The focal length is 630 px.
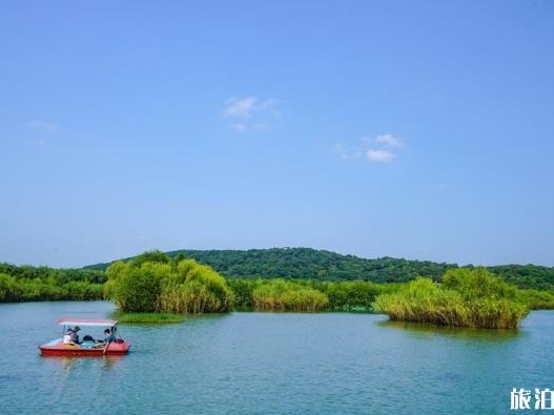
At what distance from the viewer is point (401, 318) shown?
199 feet

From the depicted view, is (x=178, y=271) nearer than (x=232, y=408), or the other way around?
(x=232, y=408)

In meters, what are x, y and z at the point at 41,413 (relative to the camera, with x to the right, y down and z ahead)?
(-7.76, 6.79, 20.52)

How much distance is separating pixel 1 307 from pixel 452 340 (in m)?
55.3

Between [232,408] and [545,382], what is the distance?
14719 millimetres

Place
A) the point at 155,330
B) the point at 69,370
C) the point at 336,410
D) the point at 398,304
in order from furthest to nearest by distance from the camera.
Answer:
the point at 398,304 > the point at 155,330 > the point at 69,370 > the point at 336,410

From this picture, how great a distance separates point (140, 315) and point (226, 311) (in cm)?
1574

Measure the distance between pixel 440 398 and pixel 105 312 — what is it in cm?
5061

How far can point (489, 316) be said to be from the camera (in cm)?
4907

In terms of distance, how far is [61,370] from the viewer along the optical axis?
2845cm

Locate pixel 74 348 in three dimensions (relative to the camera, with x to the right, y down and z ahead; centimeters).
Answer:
(-1061, 737, 3258)

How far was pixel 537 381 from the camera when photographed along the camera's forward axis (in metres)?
28.2

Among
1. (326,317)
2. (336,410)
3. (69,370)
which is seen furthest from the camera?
(326,317)

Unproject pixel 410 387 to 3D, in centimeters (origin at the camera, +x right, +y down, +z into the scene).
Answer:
(563, 759, 2648)

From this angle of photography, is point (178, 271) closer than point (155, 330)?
No

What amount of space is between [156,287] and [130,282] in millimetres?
2620

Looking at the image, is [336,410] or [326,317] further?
[326,317]

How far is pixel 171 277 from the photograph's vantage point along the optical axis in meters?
66.5

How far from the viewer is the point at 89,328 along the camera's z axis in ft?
161

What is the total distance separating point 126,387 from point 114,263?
5494 cm

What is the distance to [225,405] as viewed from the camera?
73.6 ft

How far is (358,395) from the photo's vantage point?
2450cm

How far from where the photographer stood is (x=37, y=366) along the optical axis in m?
29.4
